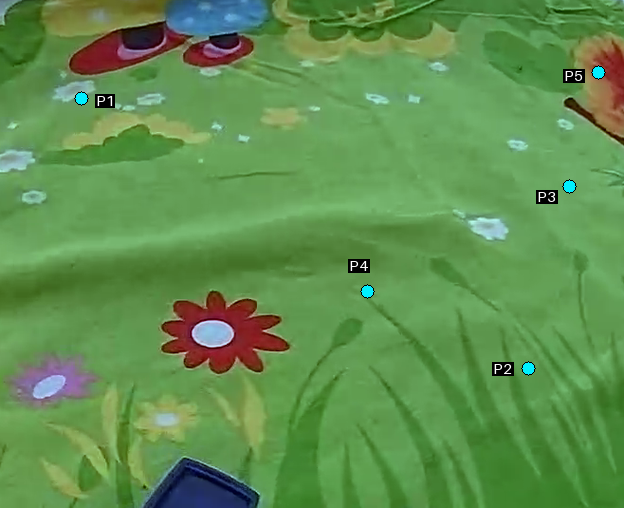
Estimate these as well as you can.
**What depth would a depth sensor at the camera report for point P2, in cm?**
20.6 cm.

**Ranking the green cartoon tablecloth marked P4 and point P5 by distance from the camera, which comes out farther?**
Point P5.

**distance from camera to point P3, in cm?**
28.4 cm.

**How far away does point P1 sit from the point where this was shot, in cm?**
26.2 cm.

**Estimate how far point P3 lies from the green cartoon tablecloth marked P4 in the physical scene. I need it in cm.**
14.3 cm.

